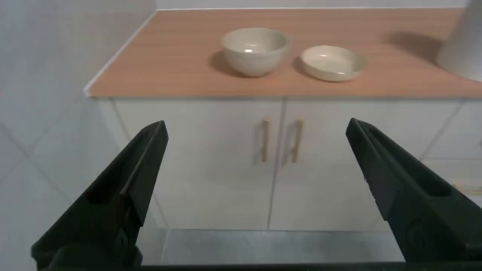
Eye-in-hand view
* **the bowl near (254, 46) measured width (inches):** 4.7
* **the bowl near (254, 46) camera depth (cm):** 56.6
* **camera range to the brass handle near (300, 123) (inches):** 22.1
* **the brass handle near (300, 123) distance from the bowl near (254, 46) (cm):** 20.7
